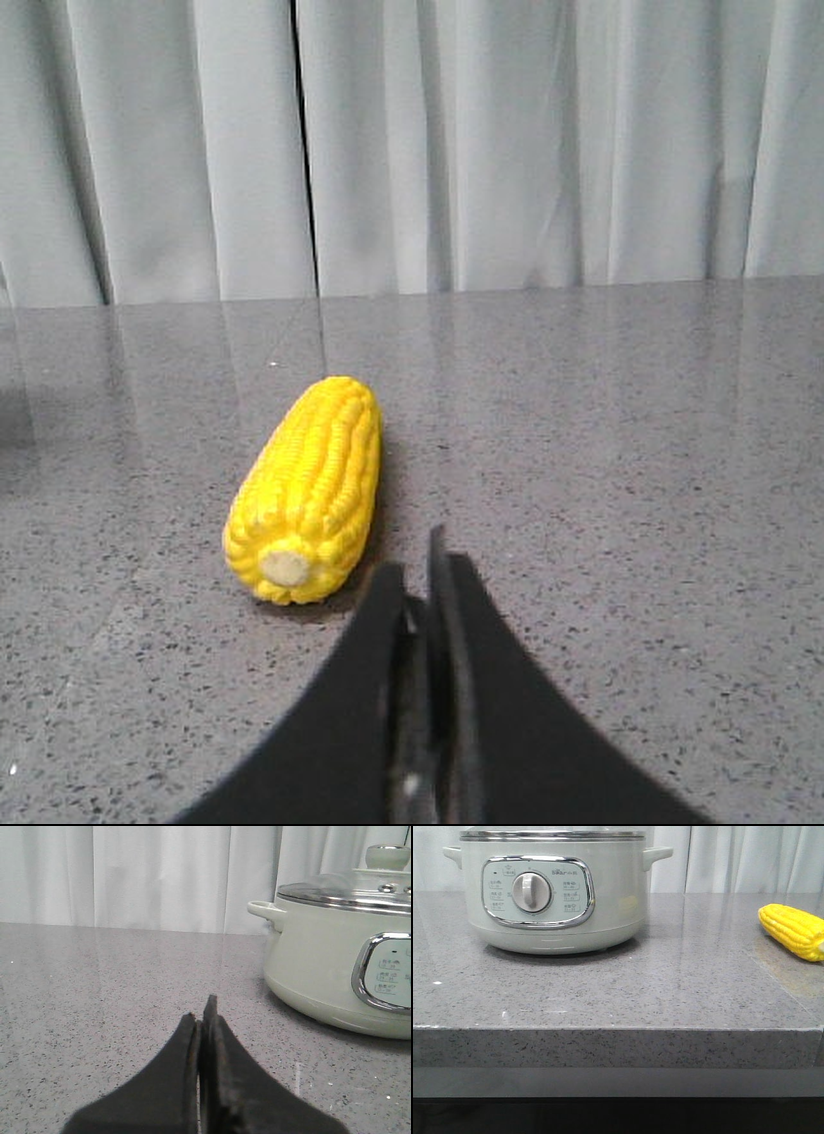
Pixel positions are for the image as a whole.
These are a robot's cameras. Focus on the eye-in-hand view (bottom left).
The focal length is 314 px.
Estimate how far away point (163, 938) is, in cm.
71.9
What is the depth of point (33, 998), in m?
0.386
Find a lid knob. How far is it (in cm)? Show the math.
Pixel: (386, 855)
Endpoints: (388, 845), (388, 870)
Size in pixels = 870 - 845 = 25 px
Physical size ~ 2.7 cm
Depth = focal length * physical size / size in pixels = 314 * 2.7 / 25 = 33.9 cm
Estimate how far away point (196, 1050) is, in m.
0.106
